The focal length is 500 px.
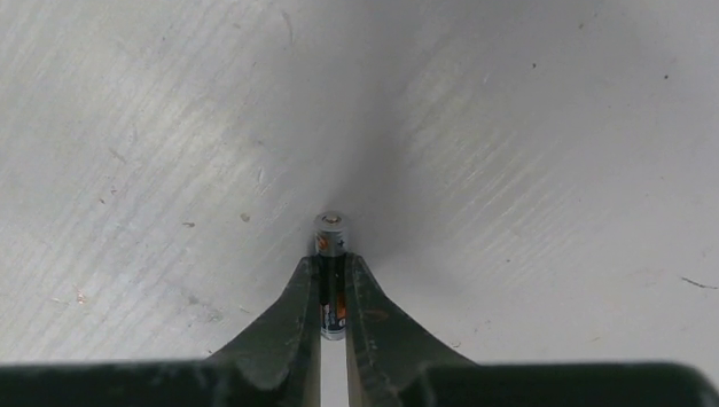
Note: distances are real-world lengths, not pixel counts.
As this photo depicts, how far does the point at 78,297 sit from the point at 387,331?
12.2cm

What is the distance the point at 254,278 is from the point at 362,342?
0.082 meters

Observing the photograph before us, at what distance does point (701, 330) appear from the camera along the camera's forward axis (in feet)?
0.574

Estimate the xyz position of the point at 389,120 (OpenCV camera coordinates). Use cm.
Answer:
(0.8, -2.2, 13.4)

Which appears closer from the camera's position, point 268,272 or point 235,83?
point 235,83

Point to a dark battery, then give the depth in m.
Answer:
(331, 235), 0.147 m

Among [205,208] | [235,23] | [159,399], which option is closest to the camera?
[159,399]

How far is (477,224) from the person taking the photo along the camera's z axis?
0.496 feet

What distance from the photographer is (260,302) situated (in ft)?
0.534

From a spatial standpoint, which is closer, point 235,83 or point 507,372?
point 507,372

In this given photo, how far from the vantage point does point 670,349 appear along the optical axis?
0.586ft

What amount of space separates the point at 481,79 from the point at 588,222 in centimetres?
5.8

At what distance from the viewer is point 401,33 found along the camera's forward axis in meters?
0.124

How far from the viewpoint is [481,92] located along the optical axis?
5.19 inches

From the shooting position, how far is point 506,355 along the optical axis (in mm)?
178

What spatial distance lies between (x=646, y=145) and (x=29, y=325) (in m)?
0.204

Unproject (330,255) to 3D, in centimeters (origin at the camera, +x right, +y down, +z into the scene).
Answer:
(-0.9, 1.5, 14.8)

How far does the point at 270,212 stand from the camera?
0.482 ft
